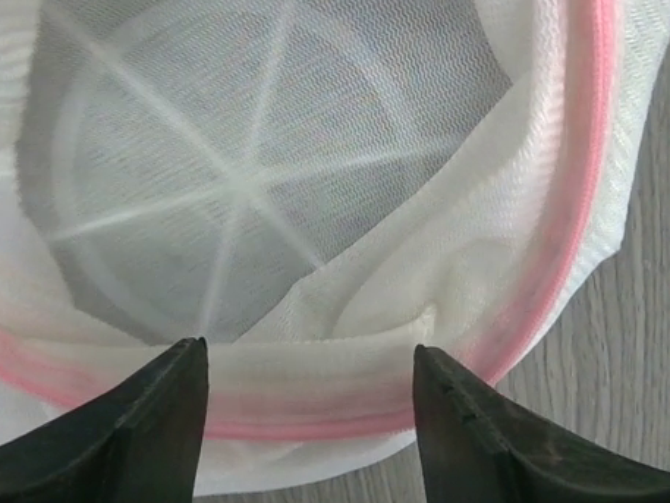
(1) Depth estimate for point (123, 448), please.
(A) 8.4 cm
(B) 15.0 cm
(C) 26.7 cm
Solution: A
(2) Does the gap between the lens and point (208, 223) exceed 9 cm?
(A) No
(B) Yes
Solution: B
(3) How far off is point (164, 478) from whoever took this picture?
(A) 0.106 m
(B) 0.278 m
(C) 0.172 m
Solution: A
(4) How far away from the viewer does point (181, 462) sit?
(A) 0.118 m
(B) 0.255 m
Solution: A
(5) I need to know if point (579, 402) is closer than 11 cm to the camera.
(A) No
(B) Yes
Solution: A
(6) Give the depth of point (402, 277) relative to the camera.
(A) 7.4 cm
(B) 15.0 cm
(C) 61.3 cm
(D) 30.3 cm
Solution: B
